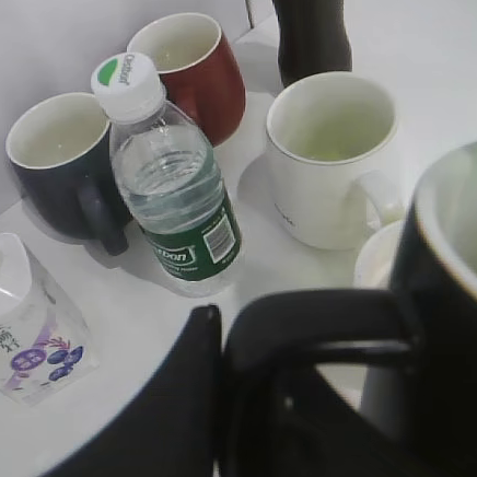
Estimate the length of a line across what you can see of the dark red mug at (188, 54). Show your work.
Actual size ≈ 10.4 cm
Opposite edges: (158, 19), (242, 115)
Size in the image = √((242 - 158)² + (115 - 19)²) = 128 px
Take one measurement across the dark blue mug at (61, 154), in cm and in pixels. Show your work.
Actual size ≈ 10.8 cm
Opposite edges: (49, 99), (80, 239)
Size in the image = √((80 - 49)² + (239 - 99)²) = 143 px
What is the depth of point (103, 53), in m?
0.46
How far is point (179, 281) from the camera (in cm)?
35.5
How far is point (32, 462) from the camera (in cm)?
32.2
